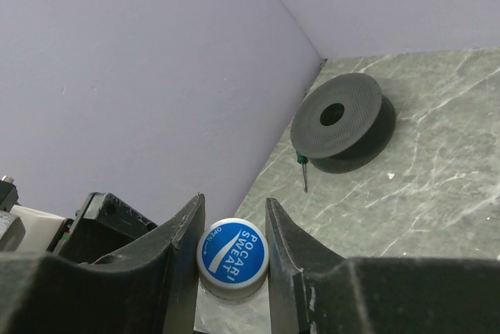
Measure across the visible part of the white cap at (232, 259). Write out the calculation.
Real size ~ 3.1 cm
Edge pixels: (232, 218), (232, 303)
Apparent size = 303 - 218 = 85 px
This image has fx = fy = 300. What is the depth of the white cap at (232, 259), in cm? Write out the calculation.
Depth = focal length * real size / apparent size = 300 * 3.1 / 85 = 10.9 cm
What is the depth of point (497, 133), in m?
0.435
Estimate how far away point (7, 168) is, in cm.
52.1
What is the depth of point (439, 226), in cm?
42.8
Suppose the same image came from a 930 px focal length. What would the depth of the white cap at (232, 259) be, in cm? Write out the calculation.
Depth = focal length * real size / apparent size = 930 * 3.1 / 85 = 33.9 cm
